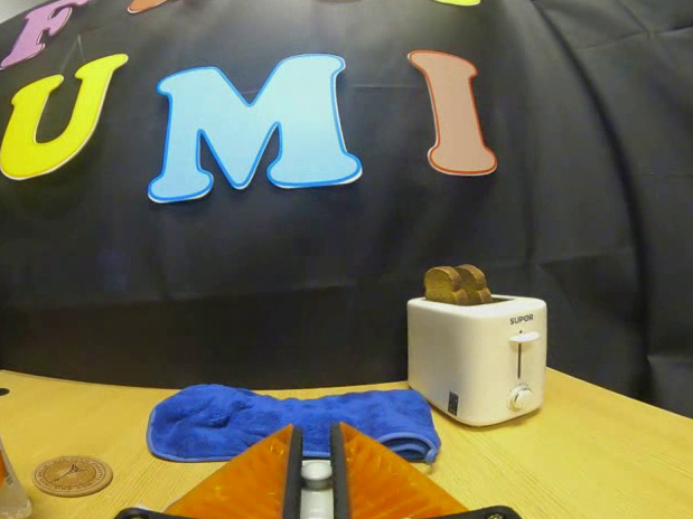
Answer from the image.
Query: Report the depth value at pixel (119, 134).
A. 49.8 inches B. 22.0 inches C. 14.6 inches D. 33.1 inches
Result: B
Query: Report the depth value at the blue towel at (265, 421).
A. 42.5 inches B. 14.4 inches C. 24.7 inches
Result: B
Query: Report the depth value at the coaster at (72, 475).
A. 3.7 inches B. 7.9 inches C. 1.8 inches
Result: B
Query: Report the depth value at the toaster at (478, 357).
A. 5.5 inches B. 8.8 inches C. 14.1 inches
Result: C
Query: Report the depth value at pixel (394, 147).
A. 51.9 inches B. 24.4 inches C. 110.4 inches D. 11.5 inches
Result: B
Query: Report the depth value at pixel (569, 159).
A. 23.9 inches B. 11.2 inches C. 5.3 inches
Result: A
